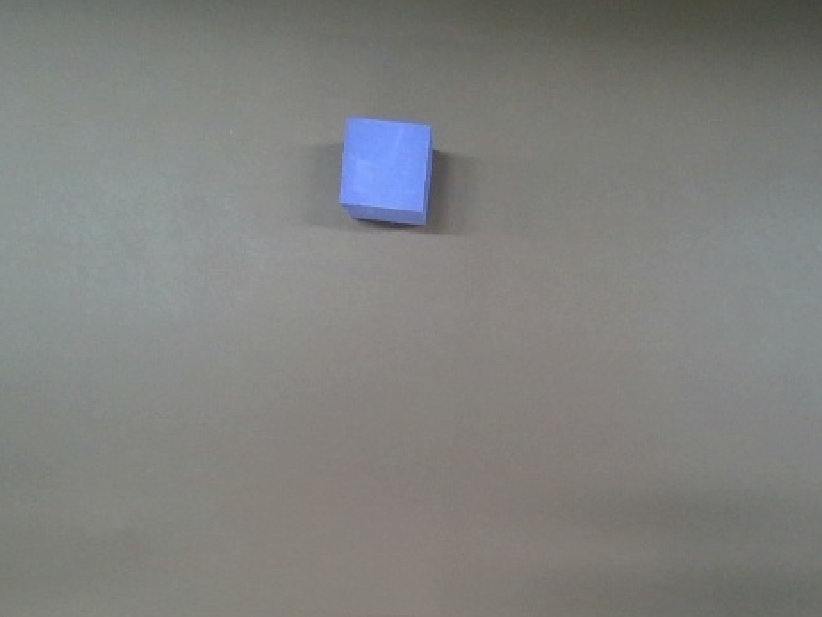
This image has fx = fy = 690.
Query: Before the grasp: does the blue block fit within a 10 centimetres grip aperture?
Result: yes
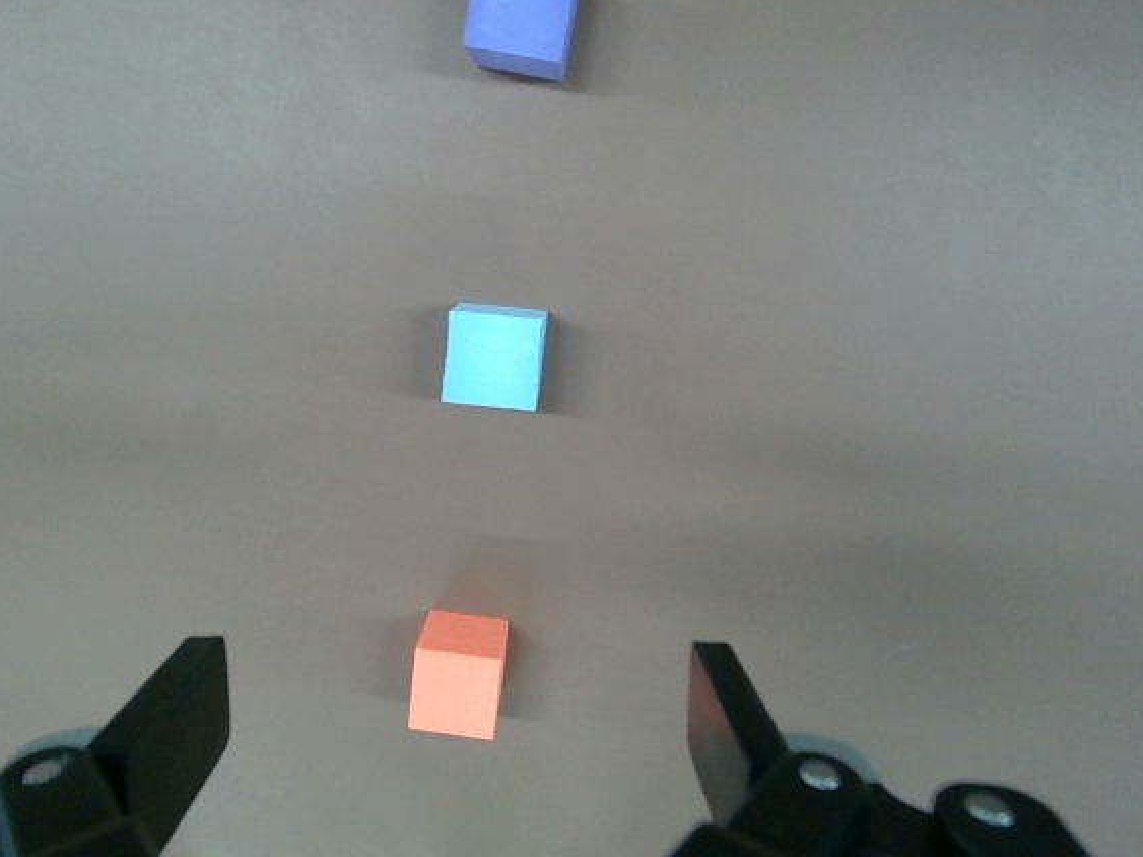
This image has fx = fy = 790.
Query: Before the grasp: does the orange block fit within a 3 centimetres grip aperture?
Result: no
